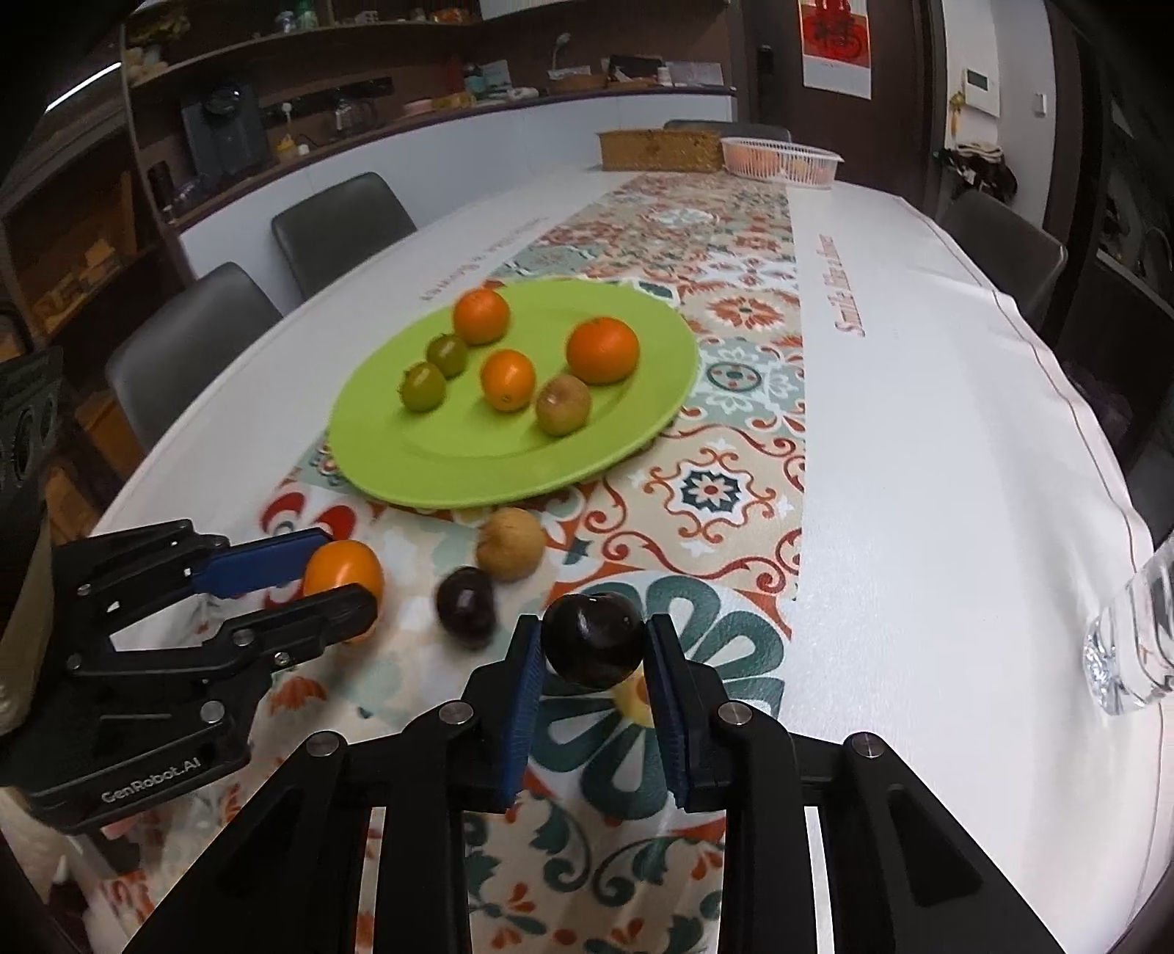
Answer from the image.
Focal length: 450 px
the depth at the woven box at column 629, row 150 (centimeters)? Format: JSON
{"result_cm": 74.9}
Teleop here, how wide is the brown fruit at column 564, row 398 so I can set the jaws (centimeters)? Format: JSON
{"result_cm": 2.8}
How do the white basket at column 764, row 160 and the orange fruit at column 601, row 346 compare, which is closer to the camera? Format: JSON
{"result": "orange fruit"}
